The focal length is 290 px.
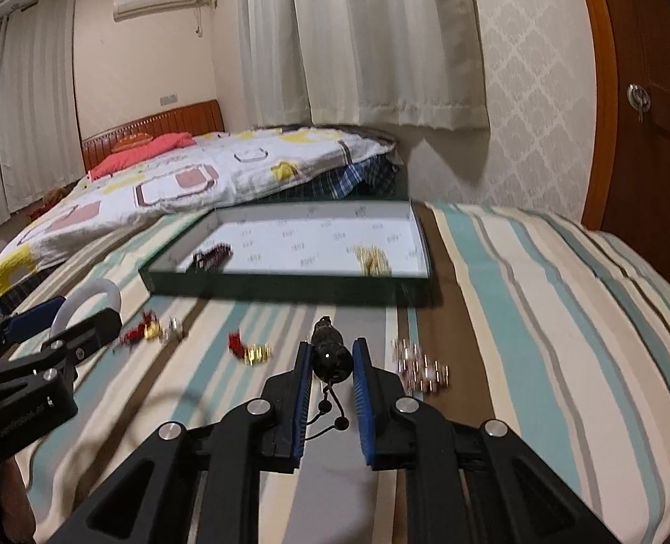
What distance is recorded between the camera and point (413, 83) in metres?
0.79

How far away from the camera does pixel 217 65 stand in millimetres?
2101

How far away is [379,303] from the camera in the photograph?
0.872 ft

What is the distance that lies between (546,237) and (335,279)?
0.35 metres

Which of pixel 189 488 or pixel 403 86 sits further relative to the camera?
pixel 403 86

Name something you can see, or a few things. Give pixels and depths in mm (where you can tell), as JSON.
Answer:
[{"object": "pearl brooch", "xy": [420, 365], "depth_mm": 186}, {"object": "red-and-gold charm", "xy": [248, 348], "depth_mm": 226}, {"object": "dark beaded bracelet", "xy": [332, 357]}]

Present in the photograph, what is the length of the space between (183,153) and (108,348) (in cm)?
147.6

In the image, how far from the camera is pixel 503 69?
58.0 cm

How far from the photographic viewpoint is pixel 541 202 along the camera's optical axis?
0.68 m

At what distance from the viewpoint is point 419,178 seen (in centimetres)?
103.2

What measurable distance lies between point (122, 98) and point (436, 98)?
2.67 metres

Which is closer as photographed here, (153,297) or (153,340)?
(153,340)

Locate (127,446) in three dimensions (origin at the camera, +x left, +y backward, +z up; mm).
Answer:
(150, -142, -126)

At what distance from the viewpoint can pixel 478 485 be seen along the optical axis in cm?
5.1

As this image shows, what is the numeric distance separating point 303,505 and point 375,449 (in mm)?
105

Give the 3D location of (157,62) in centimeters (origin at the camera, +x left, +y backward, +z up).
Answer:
(163.4, -180.6, 197.9)

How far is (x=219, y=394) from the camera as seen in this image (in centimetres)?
19.1

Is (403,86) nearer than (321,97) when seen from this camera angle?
Yes
